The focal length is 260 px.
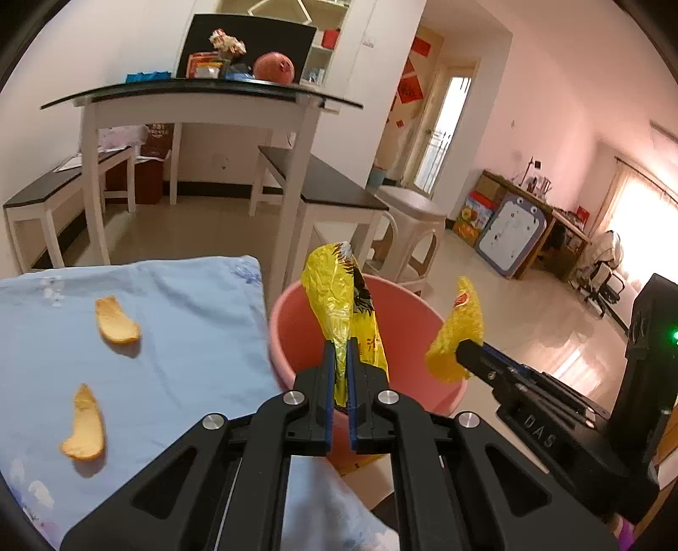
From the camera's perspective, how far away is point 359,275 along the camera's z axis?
0.150m

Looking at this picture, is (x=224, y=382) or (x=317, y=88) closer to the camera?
(x=224, y=382)

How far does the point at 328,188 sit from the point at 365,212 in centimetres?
16.0

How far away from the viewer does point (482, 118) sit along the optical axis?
1900 millimetres

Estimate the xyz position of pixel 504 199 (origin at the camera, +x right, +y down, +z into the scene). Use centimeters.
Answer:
(153.8, -74.4, 200.9)

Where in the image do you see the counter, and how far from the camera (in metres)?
(190, 339), 0.232 metres

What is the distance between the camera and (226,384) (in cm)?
20.7

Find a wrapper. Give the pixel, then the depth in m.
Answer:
(339, 305), 0.130 m

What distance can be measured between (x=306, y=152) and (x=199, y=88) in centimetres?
32.2

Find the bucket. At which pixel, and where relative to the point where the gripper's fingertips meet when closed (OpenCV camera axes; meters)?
[296, 335], offset (-0.053, 0.034, 0.184)

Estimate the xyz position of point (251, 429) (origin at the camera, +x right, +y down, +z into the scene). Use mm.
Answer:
(-25, 43, 62)

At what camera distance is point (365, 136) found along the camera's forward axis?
1.726m

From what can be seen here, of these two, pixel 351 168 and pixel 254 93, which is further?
pixel 351 168

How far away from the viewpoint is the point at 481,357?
5.84 inches

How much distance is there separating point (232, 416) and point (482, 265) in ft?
7.491

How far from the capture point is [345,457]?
0.262 metres

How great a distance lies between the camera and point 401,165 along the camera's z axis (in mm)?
3187

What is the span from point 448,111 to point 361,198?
276.0 centimetres

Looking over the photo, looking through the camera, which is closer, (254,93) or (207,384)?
(207,384)

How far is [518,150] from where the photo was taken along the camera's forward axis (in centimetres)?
214.1
